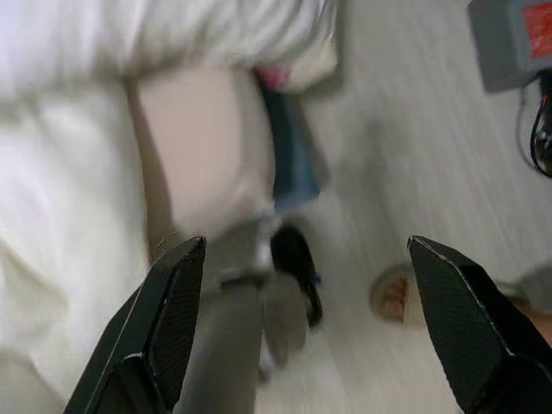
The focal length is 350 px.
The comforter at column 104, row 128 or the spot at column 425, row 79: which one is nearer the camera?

the comforter at column 104, row 128

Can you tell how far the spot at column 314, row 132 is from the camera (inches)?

~27.7 inches

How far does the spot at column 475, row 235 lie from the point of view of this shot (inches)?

~27.6 inches

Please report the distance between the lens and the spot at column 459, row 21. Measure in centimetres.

~70.6 centimetres

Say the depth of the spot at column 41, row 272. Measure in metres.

~0.284 metres

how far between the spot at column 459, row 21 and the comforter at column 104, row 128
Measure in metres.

~0.734 metres

